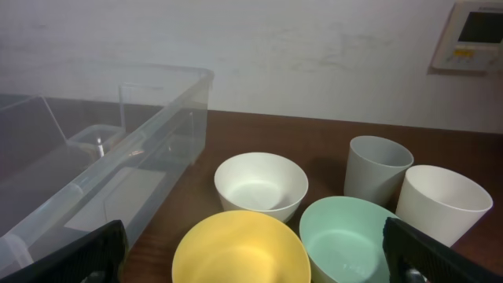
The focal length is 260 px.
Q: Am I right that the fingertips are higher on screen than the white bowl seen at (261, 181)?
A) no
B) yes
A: A) no
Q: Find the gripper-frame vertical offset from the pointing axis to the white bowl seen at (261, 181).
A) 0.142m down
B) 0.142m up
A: A) 0.142m down
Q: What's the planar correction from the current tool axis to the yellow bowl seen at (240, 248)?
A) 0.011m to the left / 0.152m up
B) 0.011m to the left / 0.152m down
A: B) 0.011m to the left / 0.152m down
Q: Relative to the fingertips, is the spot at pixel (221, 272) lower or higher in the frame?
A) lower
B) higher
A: A) lower
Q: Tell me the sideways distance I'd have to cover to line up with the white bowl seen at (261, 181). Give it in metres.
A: 0.016m to the right
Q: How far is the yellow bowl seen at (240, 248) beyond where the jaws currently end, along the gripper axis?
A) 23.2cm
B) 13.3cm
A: B) 13.3cm
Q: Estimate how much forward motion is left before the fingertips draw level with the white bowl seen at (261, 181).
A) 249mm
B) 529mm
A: A) 249mm
